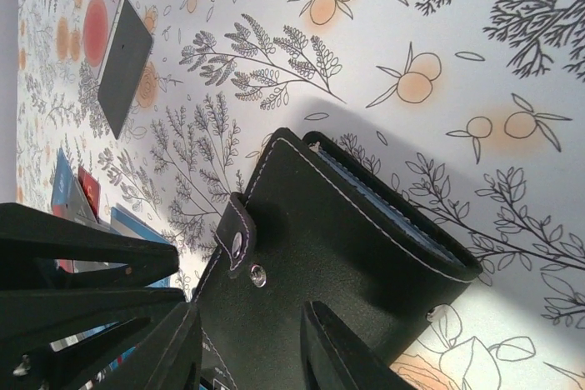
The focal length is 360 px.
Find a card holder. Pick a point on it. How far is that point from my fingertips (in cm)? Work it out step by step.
Where the fingertips would meet: at (255, 320), depth ≈ 9.5 cm
Card holder: at (326, 240), depth ≈ 11.3 cm
Ahead = object depth − fingertip depth = 11.3 − 9.5 = 1.8 cm
Right of the fingertips ≈ 2.3 cm
Down from the fingertips ≈ -1.9 cm
Distance = √(ahead² + right² + down²) = √(1.8² + 2.3² + (-1.9)²) = 3.5 cm
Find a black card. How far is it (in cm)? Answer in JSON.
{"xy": [130, 48], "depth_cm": 24.3}
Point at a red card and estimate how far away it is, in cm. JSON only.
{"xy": [88, 182], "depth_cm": 32.2}
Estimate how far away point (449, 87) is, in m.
0.101
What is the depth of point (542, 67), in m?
0.086
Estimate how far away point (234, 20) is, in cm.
16.5
